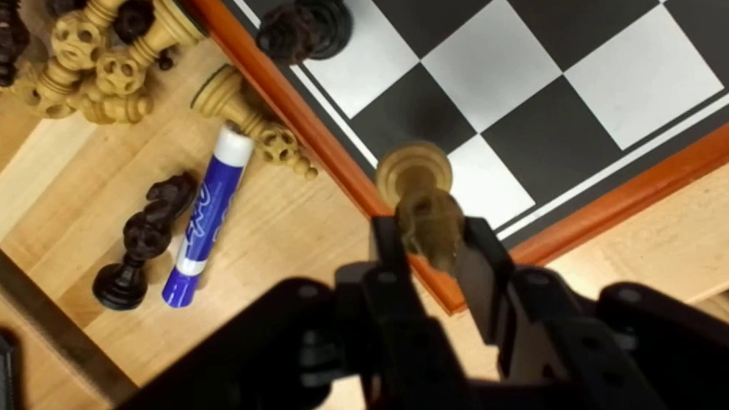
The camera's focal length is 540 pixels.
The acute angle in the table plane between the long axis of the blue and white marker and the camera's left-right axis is 64°.
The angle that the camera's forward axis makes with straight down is 25°.
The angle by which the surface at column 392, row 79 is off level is 1°.
